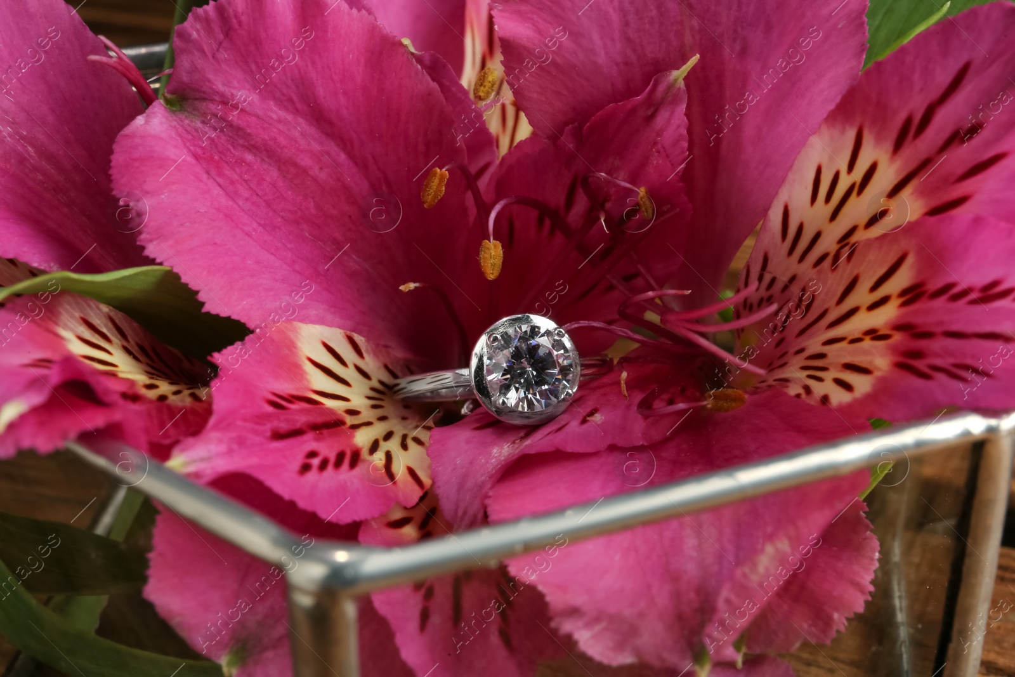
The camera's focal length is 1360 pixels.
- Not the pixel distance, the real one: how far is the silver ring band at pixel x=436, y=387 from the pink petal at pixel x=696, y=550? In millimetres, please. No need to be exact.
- Estimated: 28 mm.
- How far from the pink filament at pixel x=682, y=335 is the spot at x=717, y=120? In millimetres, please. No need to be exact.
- Best guess: 18 mm.
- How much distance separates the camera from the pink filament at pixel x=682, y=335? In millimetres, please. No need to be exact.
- About 106 mm.
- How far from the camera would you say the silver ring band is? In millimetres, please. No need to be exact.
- 109 mm from the camera.
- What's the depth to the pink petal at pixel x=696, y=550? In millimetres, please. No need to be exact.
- It's roughly 91 mm from the lens.
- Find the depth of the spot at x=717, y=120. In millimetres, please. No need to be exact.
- 110 mm or so.
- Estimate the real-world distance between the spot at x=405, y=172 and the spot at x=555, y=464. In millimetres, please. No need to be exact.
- approx 27 mm
